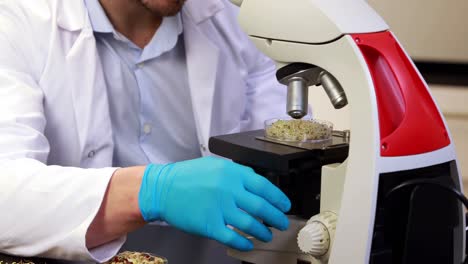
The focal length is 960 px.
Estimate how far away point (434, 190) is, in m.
1.151
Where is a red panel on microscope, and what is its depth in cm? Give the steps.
Location: (401, 99)
Endpoints: (374, 33), (423, 152)
Size in the image = sqrt((423 - 374)**2 + (152 - 33)**2) = 129 px
Real size ~ 15.3 cm
Depth = focal length * real size / size in the image = 960 * 15.3 / 129 = 113.9 cm
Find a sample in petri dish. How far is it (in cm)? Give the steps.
Location: (298, 130)
Endpoints: (265, 129), (332, 131)
Size in the image = sqrt((332 - 265)**2 + (131 - 129)**2) = 67 px
Real size ~ 8.8 cm
Depth = focal length * real size / size in the image = 960 * 8.8 / 67 = 126.1 cm
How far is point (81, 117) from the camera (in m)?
1.508
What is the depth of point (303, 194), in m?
1.226
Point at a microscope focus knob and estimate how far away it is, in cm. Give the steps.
Location: (318, 234)
Endpoints: (307, 253), (331, 212)
Size in the image = sqrt((331 - 307)**2 + (253 - 212)**2) = 48 px
Real size ~ 5.7 cm
Depth = focal length * real size / size in the image = 960 * 5.7 / 48 = 114.0 cm
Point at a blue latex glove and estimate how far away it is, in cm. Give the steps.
Location: (213, 201)
Endpoints: (141, 185), (287, 219)
Size in the image = sqrt((287 - 141)**2 + (219 - 185)**2) = 150 px
Real size ~ 19.3 cm
Depth = focal length * real size / size in the image = 960 * 19.3 / 150 = 123.5 cm
